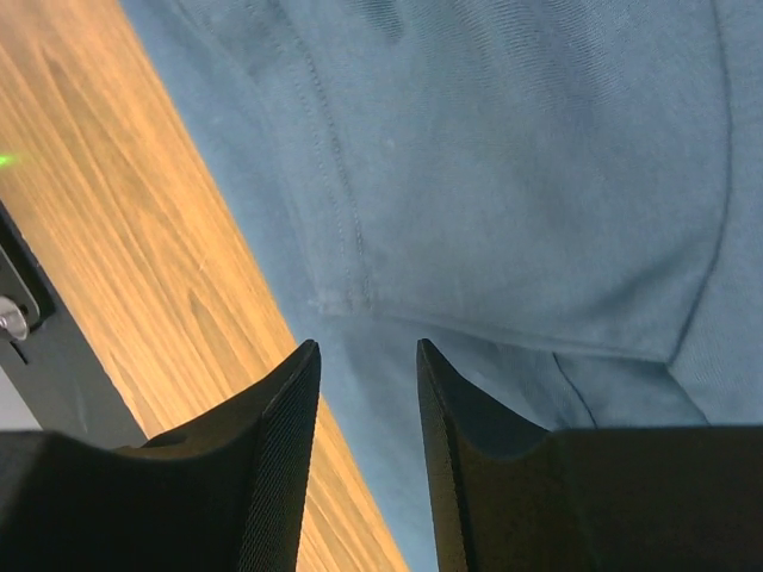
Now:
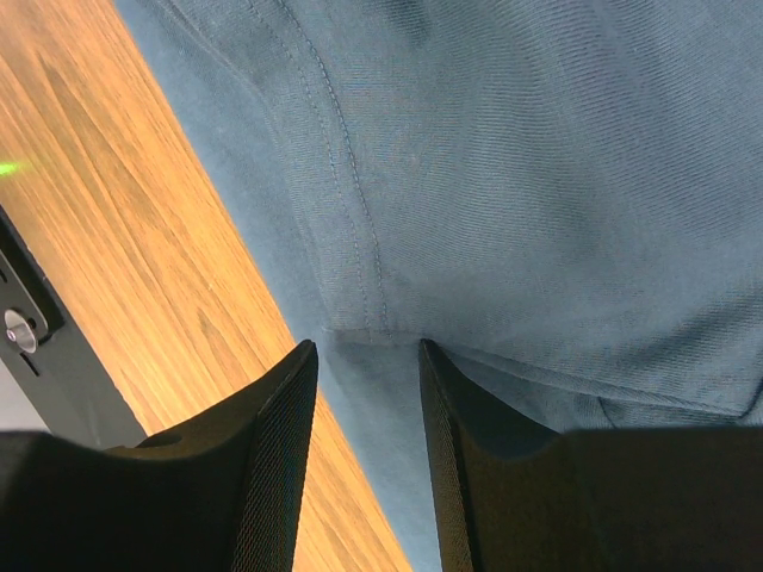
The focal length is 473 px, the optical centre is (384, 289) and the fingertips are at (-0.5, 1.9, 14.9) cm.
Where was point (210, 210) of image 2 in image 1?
[202, 194]
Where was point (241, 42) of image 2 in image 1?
[238, 37]
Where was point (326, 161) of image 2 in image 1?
[312, 146]
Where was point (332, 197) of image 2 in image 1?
[317, 179]
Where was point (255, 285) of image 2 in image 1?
[244, 264]
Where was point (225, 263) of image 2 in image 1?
[216, 244]
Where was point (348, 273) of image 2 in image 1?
[333, 250]
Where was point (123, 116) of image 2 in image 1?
[122, 106]
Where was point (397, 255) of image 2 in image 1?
[377, 231]
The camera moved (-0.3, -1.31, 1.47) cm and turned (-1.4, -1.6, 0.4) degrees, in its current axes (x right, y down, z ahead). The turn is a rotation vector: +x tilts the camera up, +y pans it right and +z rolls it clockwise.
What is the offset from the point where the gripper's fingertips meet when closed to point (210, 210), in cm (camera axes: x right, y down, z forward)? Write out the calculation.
Same point in image 1: (202, 194)
Lens distortion: small
Corrected for the turn = (202, 194) rotated by (1.4, 1.6, -0.4) degrees = (215, 184)
Parallax in y = 184 - 210 = -26 px
Pixels from centre = 184 - 289 = -105 px
Depth = (focal length * move down - pixels from centre * move ahead) / parallax = (473 * (-1.31) - (-105) * 1.47) / (-26) = (-619.63 - (-154.35)) / (-26) = -465.28 / (-26) = 17.9 cm
Right of the camera = (x - centre x) * depth / focal length = (210 - 384) * 17.9 / 473 = -6.6 cm
Down from the camera = (y - centre y) * depth / focal length = (210 - 289) * 17.9 / 473 = -3.0 cm
Offset = (right, down, depth) - fingertips = (-6.6, -3.0, 17.9) - (-0.5, 1.9, 14.9) = (-6.1, -4.9, 3.0) cm
Between the fingers? no
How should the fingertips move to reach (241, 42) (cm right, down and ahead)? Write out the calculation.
Same point in image 1: (238, 37)
Lens distortion: small
Corrected for the turn = (238, 37) rotated by (1.4, 1.6, -0.4) degrees = (249, 25)
Parallax in y = 25 - 42 = -17 px
Pixels from centre = 25 - 289 = -264 px
Depth = (focal length * move down - pixels from centre * move ahead) / parallax = (473 * (-1.31) - (-264) * 1.47) / (-17) = (-619.63 - (-388.08)) / (-17) = -231.55 / (-17) = 13.6 cm
Right of the camera = (x - centre x) * depth / focal length = (241 - 384) * 13.6 / 473 = -4.1 cm
Down from the camera = (y - centre y) * depth / focal length = (42 - 289) * 13.6 / 473 = -7.1 cm
Offset = (right, down, depth) - fingertips = (-4.1, -7.1, 13.6) - (-0.5, 1.9, 14.9) = (-3.6, -9.0, -1.3) cm
Between the fingers? no
